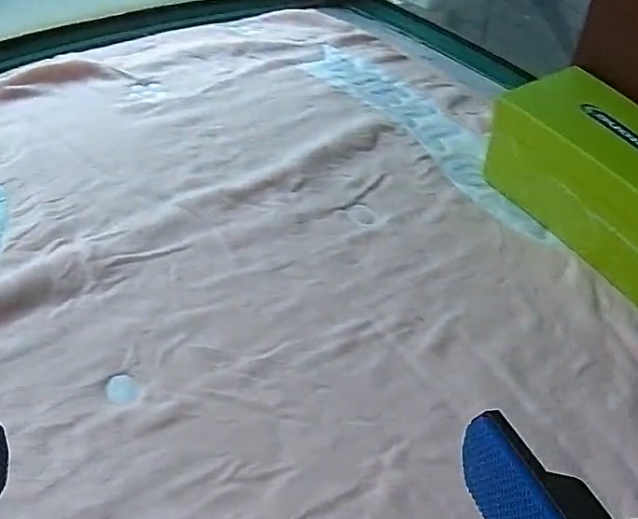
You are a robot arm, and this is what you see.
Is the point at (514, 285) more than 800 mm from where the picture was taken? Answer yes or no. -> no
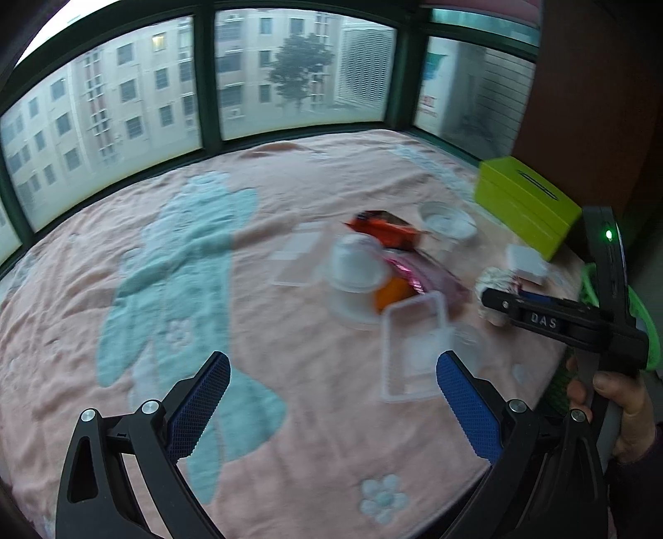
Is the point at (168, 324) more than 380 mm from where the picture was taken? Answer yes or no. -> no
